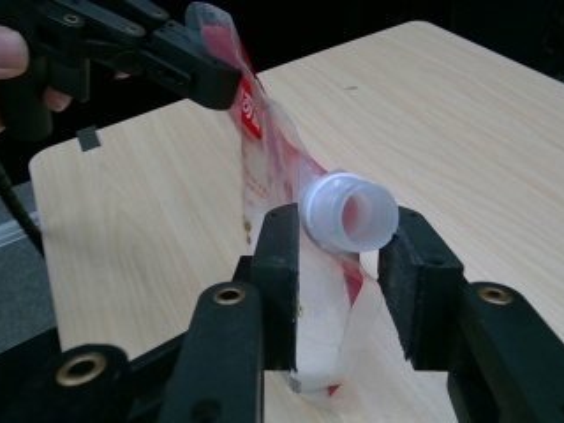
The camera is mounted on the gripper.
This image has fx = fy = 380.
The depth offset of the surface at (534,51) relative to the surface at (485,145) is 90cm.
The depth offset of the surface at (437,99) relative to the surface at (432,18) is -91cm.
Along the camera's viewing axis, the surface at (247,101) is 17cm out.
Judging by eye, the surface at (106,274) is 33cm from the camera.
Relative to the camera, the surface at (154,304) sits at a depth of 30cm.
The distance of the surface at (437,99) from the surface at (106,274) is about 40cm.
